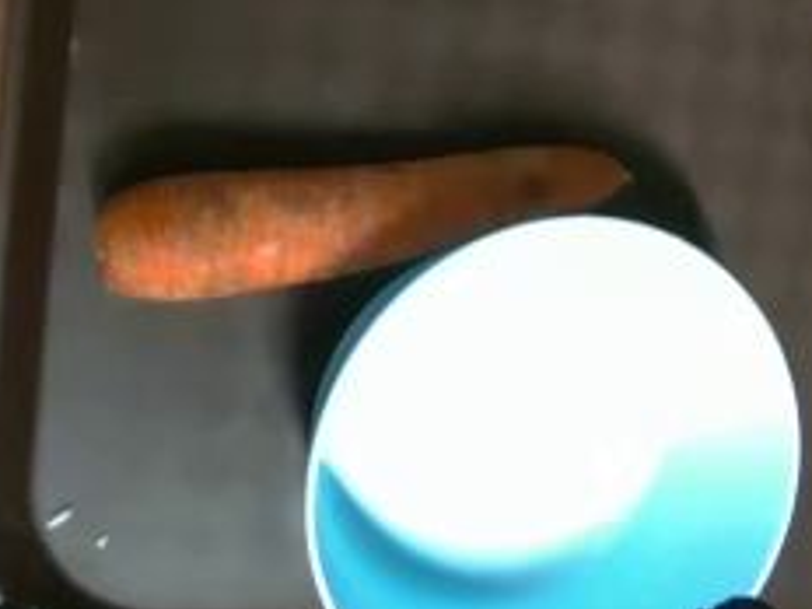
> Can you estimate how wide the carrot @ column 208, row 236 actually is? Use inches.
Around 0.9 in.
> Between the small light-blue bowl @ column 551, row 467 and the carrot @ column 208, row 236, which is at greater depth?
The small light-blue bowl.
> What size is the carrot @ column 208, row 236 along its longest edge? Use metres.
Around 0.127 m.
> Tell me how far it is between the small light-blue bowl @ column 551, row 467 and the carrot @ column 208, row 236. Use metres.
Around 0.119 m.
